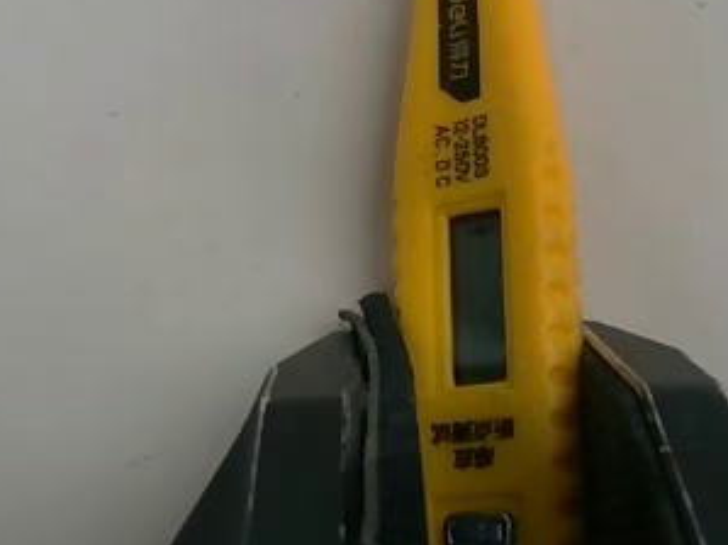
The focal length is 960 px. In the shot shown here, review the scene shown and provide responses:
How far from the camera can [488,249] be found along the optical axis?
3.63 inches

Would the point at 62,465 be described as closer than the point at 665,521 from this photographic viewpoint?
No

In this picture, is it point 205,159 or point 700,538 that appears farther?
point 205,159

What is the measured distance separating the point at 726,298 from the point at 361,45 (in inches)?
1.81

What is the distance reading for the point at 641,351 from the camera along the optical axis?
85 mm

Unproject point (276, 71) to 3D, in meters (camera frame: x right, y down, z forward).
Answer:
(-0.009, -0.021, 0.104)

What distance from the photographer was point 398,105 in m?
0.101

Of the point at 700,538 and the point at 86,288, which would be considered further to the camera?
the point at 86,288

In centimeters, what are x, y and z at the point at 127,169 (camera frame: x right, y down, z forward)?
(-2.5, -1.1, 10.5)

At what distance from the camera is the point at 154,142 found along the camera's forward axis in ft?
0.345

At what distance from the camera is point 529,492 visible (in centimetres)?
8.4

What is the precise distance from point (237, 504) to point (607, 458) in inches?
1.24

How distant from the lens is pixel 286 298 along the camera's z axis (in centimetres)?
9.7

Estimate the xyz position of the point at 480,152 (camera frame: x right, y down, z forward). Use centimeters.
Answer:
(1.2, -1.2, 9.6)

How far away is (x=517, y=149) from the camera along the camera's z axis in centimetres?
9.4

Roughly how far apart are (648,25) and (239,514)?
0.219 feet

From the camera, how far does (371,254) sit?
9.7 centimetres

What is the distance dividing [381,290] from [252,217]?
0.016 metres

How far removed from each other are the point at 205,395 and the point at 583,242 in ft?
0.132

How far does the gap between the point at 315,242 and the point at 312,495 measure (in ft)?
0.123

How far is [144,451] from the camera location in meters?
0.095
